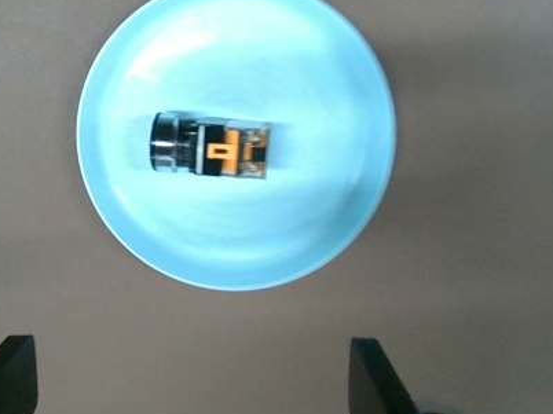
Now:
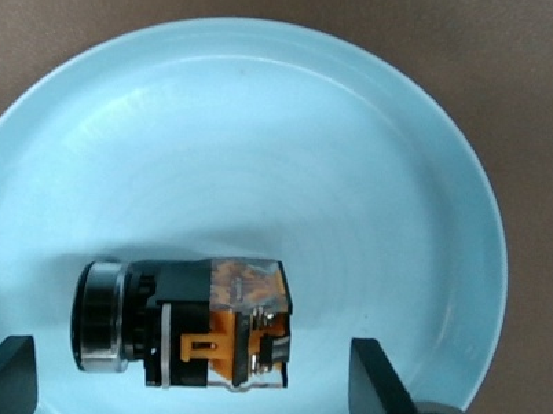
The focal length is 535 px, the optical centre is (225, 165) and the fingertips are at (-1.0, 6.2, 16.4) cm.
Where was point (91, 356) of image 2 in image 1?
[160, 159]
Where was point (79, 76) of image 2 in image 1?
[159, 7]
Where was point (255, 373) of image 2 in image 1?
[247, 169]
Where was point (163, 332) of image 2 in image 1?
[199, 140]
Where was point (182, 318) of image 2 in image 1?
[210, 134]
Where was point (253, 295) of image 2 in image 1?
[249, 127]
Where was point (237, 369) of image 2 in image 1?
[238, 165]
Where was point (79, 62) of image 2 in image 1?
out of view
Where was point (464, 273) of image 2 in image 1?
[373, 132]
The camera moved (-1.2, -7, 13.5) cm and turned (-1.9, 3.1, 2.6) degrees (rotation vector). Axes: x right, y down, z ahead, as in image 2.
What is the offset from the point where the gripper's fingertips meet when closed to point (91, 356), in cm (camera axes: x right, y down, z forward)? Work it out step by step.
In image 1: (160, 159)
Lens distortion: small
Corrected for the turn = (160, 159) rotated by (1.9, -3.1, -2.6) degrees = (130, 145)
Shift in y = 145 - 356 = -211 px
Pixels from centre = 145 - 165 = -20 px
Depth = (focal length * move down - pixels from centre * move ahead) / shift = (535 * (-7) - (-20) * 13.5) / (-211) = (-3745 - (-270)) / (-211) = -3475 / (-211) = 16.5 cm
Right of the camera = (x - centre x) * depth / focal length = (91 - 225) * 16.5 / 535 = -4.1 cm
Down from the camera = (y - centre y) * depth / focal length = (356 - 165) * 16.5 / 535 = 5.9 cm
From the fingertips = (right, down, depth) - fingertips = (-4.1, 5.9, 16.5) - (-1.0, 6.2, 16.4) = (-3.1, -0.3, 0.1) cm
Would the fingertips close on that exact spot? maybe
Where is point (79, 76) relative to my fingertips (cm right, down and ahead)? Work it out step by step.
In image 1: (159, 7)
Lens distortion: small
Corrected for the turn = (159, 7) rotated by (1.9, -3.1, -2.6) degrees = (121, -10)
Shift in y = -10 - 76 = -86 px
Pixels from centre = -10 - 165 = -175 px
Depth = (focal length * move down - pixels from centre * move ahead) / shift = (535 * (-7) - (-175) * 13.5) / (-86) = (-3745 - (-2362.5)) / (-86) = -1382.5 / (-86) = 16.1 cm
Right of the camera = (x - centre x) * depth / focal length = (79 - 225) * 16.1 / 535 = -4.4 cm
Down from the camera = (y - centre y) * depth / focal length = (76 - 165) * 16.1 / 535 = -2.7 cm
From the fingertips = (right, down, depth) - fingertips = (-4.4, -2.7, 16.1) - (-1.0, 6.2, 16.4) = (-3.4, -8.9, -0.3) cm
Would the fingertips close on that exact spot? no
